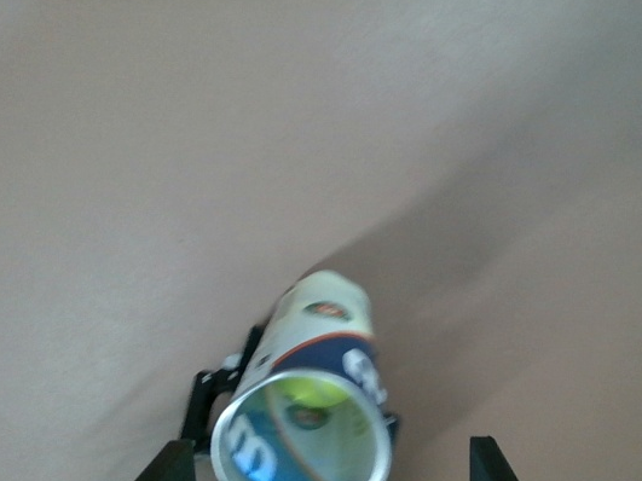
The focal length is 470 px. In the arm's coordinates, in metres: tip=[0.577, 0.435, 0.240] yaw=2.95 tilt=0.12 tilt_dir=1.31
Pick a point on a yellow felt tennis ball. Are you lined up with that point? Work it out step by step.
Yellow felt tennis ball: at (298, 389)
Going straight down, the gripper lands at: (339, 393)
Error right in the picture ≈ -0.025 m
Error up in the picture ≈ -0.019 m
Picture right, in the arm's axes = (cos(yaw), sin(yaw)) = (cos(2.95), sin(2.95)) = (-0.982, 0.190)
Picture up, in the arm's axes = (-sin(yaw), cos(yaw)) = (-0.190, -0.982)
Move = error right × picture right + error up × picture up = -0.025 × (-0.982, 0.190) + (-0.019) × (-0.190, -0.982) = (0.028, 0.014) m
Goal = tip + move = (0.577, 0.435) + (0.028, 0.014) = (0.605, 0.449) m
Distance to move = √(0.028² + 0.014²) = 0.031 m
Lined up (within 0.02 m)? 0.031 ≥ 0.02, so no
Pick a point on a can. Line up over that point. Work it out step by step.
Can: at (301, 442)
Going straight down, the gripper lands at: (339, 393)
Error right in the picture ≈ -0.022 m
Error up in the picture ≈ -0.043 m
Picture right, in the arm's axes = (cos(yaw), sin(yaw)) = (cos(2.95), sin(2.95)) = (-0.982, 0.190)
Picture up, in the arm's axes = (-sin(yaw), cos(yaw)) = (-0.190, -0.982)
Move = error right × picture right + error up × picture up = -0.022 × (-0.982, 0.190) + (-0.043) × (-0.190, -0.982) = (0.030, 0.038) m
Goal = tip + move = (0.577, 0.435) + (0.030, 0.038) = (0.607, 0.473) m
Distance to move = √(0.030² + 0.038²) = 0.048 m
Lined up to begin with (within 0.02 m)? 0.048 ≥ 0.02, so no
